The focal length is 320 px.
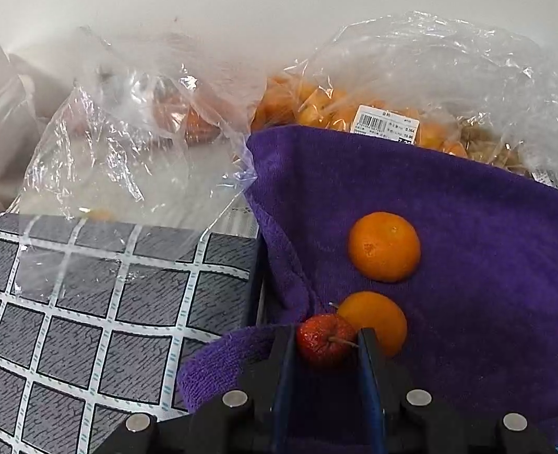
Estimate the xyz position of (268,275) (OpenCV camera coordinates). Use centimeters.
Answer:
(-0.5, 2.2, 14.6)

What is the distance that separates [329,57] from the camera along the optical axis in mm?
273

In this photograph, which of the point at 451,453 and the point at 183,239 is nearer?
the point at 451,453

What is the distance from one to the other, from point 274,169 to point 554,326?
20.9cm

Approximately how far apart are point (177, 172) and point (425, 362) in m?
0.18

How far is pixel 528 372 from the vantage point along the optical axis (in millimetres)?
125

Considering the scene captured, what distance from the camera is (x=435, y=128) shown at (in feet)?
0.87

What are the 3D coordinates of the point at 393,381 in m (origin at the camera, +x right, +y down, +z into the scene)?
(0.030, 0.042, 0.076)

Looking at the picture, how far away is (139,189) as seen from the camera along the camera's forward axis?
0.19m

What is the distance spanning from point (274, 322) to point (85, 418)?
0.342 feet

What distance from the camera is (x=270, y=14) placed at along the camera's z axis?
302mm

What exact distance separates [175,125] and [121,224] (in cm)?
7.8

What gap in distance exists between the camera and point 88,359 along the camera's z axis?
129 millimetres

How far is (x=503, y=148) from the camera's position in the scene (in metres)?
0.25

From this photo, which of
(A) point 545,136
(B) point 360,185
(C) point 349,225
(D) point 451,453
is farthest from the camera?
(A) point 545,136

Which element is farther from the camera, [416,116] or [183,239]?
[416,116]

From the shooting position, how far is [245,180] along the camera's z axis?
164 millimetres
